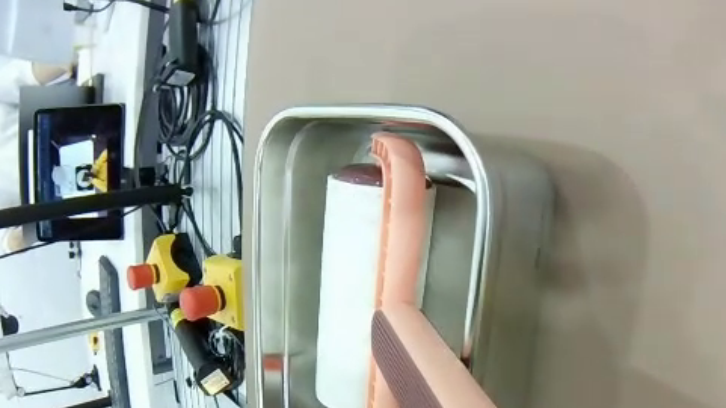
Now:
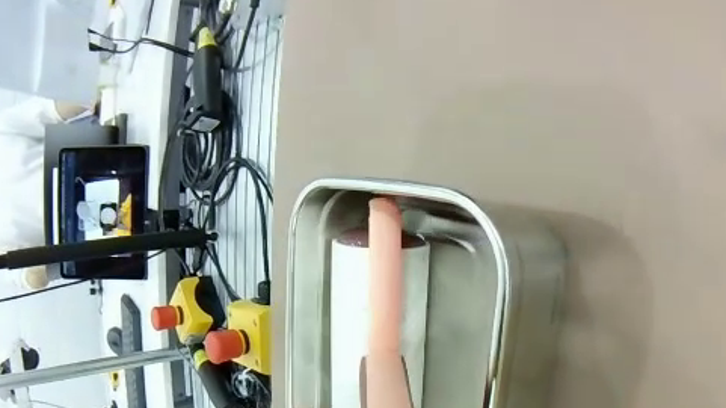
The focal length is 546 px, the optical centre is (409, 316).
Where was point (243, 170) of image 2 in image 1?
[219, 122]
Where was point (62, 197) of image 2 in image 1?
[38, 159]
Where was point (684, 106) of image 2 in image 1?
[680, 30]
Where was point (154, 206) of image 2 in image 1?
[130, 164]
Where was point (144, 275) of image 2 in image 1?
[120, 235]
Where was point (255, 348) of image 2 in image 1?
[231, 304]
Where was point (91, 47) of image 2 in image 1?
[66, 7]
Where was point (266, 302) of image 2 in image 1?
[240, 256]
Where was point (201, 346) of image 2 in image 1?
[177, 304]
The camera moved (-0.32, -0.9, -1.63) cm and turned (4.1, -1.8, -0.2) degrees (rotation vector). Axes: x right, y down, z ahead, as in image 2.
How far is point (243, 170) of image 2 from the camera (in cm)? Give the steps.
Same point in image 1: (219, 122)
Lens distortion: too large to triangulate
Depth by eye ≈ 70.4 cm
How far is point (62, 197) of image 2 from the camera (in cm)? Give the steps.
Same point in image 1: (38, 159)
Lens distortion: too large to triangulate
Depth by eye ≈ 82.9 cm
